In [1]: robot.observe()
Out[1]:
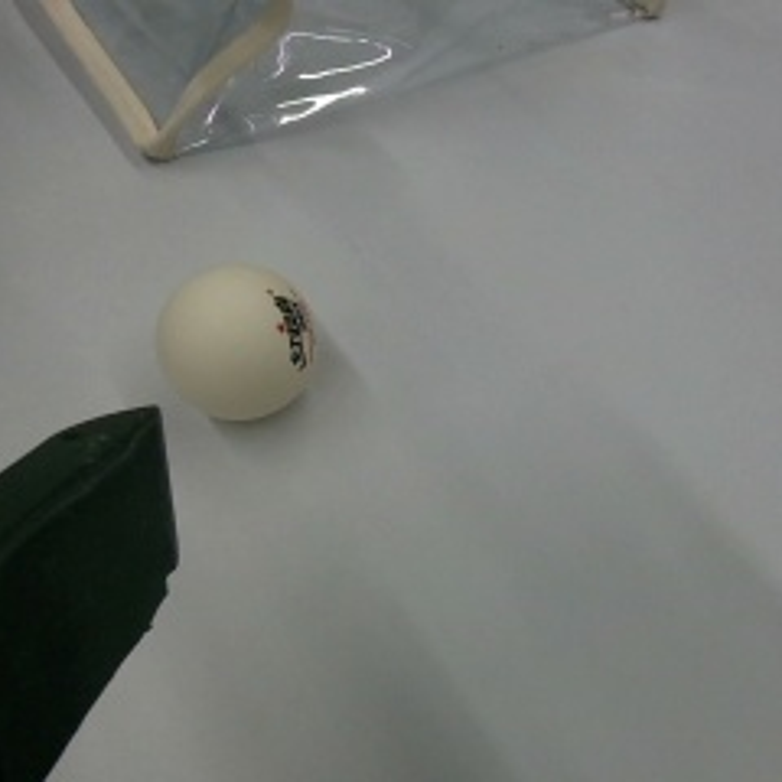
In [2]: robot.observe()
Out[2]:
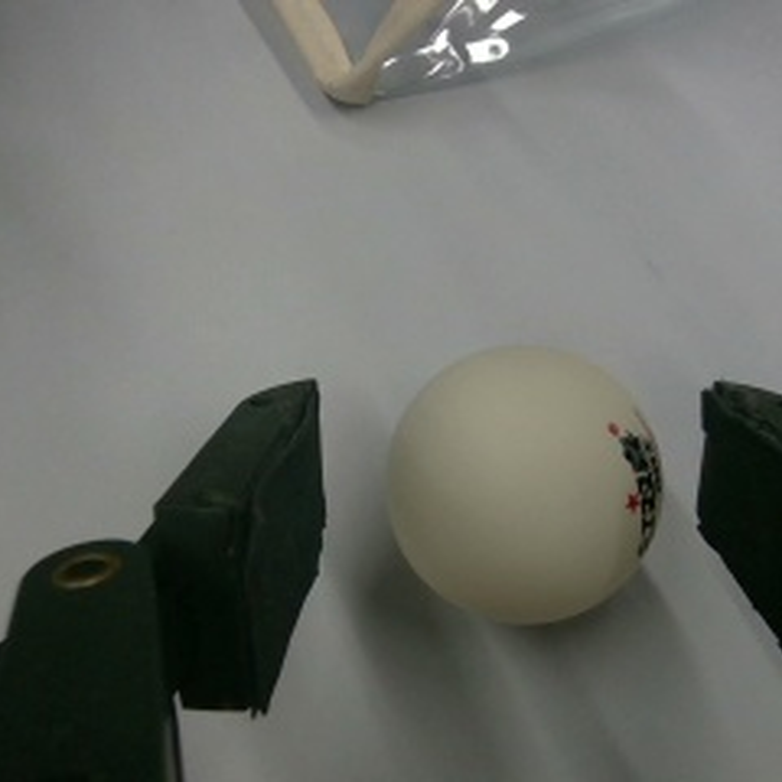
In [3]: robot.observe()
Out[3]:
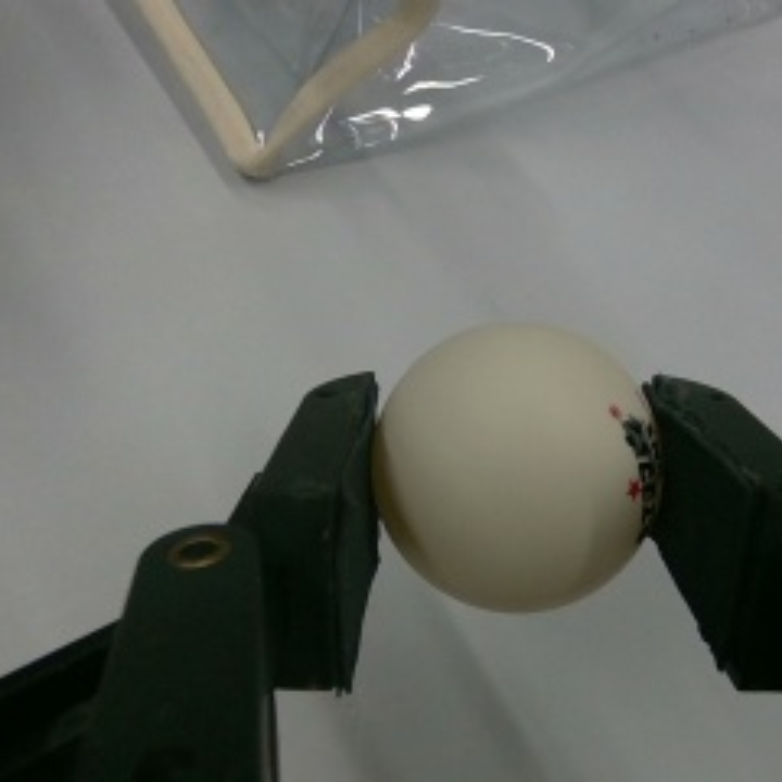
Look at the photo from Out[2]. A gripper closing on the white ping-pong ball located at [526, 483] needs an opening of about 36 mm.
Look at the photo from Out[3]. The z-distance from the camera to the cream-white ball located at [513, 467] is 70 mm.
